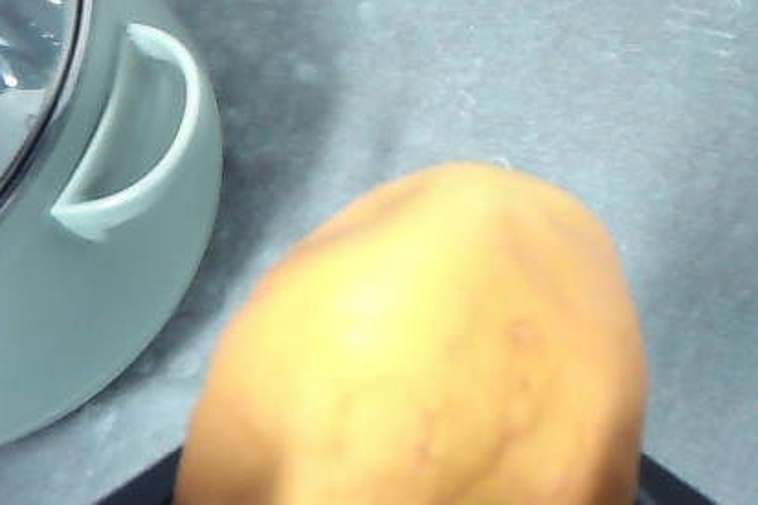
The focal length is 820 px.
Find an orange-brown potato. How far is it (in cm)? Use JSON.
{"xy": [419, 456], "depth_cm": 9.0}
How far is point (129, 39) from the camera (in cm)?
27.8
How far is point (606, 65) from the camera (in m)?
0.386
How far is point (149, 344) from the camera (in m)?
0.377
